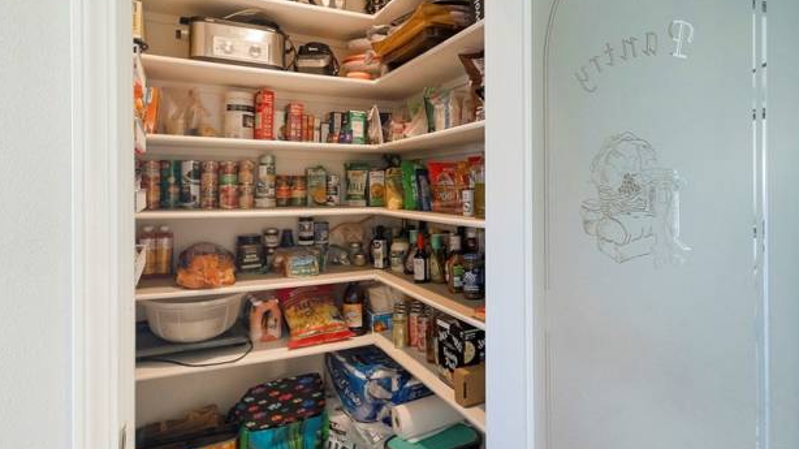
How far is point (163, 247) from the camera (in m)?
1.786
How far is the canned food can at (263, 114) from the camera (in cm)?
188.4
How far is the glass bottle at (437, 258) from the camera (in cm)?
179.7
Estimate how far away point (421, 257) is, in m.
1.792
